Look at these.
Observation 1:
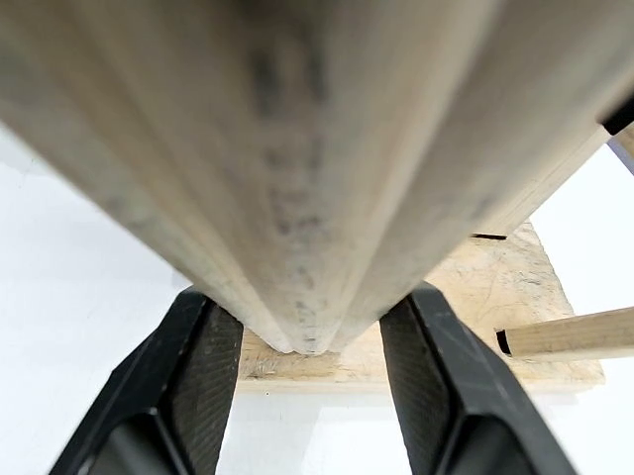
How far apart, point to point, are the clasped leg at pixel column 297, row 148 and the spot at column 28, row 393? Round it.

approx. 0.20 m

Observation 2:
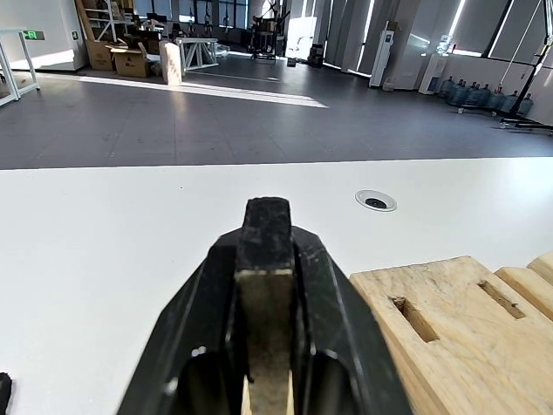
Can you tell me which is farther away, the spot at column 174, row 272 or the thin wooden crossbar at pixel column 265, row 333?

the spot at column 174, row 272

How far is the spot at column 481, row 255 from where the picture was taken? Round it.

approx. 0.30 m

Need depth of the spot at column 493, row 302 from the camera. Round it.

approx. 0.21 m

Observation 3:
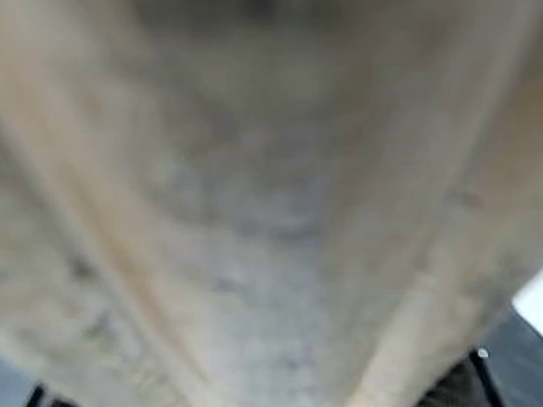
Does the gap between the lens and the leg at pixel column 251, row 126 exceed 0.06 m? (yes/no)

no

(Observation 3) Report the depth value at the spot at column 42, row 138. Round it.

approx. 0.04 m

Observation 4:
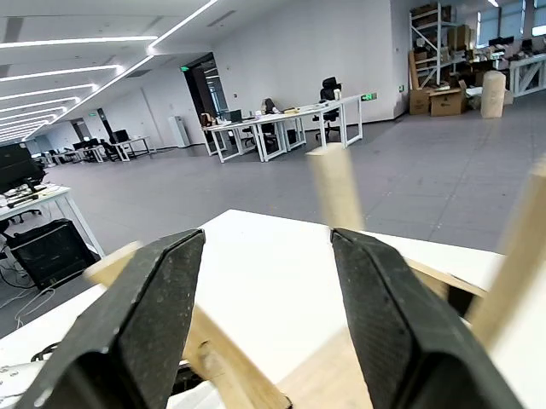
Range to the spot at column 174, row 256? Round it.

approx. 0.07 m

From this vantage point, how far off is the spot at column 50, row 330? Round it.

approx. 0.49 m

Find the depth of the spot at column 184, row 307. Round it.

approx. 0.08 m

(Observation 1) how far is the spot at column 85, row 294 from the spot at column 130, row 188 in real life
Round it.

approx. 0.18 m

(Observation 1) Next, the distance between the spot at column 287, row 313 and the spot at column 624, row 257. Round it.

approx. 0.32 m

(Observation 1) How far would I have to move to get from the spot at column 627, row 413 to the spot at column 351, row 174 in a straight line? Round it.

approx. 0.26 m

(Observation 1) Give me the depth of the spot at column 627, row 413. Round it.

approx. 0.18 m

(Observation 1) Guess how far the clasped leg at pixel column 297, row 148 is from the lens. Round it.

approx. 0.03 m

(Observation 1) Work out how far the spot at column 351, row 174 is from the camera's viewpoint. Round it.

approx. 0.04 m

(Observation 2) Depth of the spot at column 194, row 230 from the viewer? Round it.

approx. 0.29 m

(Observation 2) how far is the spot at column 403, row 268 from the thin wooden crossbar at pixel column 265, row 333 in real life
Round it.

approx. 0.20 m

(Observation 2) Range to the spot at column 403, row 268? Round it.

approx. 0.23 m

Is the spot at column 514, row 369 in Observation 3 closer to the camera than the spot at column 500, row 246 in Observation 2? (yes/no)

yes

